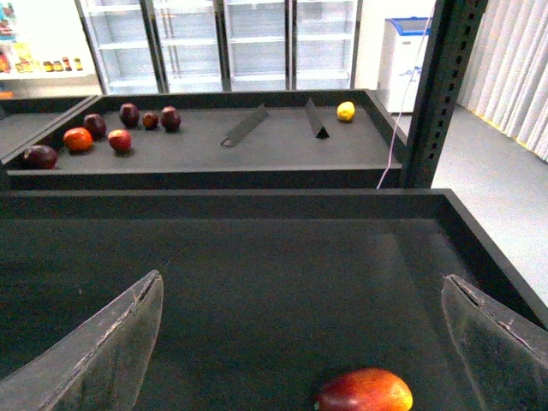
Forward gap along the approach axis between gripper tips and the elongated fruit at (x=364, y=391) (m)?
roughly 0.174 m
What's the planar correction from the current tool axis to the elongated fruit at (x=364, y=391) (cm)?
10.3 cm right, then 33.5 cm down
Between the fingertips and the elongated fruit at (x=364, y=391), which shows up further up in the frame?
the fingertips
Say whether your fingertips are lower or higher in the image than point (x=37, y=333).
higher
